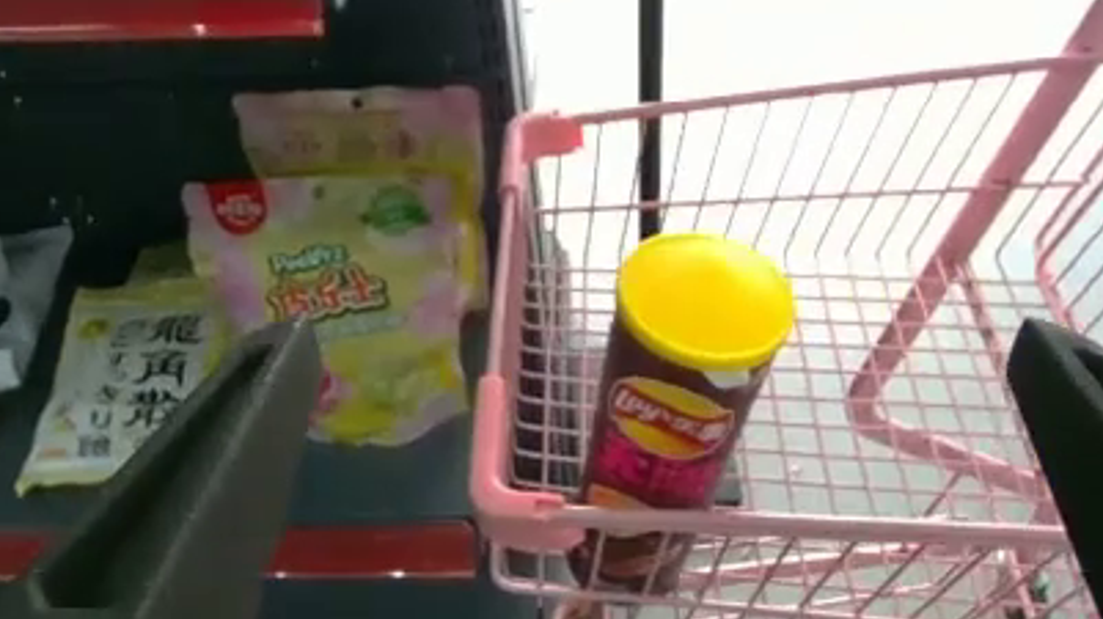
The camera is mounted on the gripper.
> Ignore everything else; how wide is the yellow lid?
6.4 centimetres.
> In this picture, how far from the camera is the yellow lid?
33.3 centimetres.
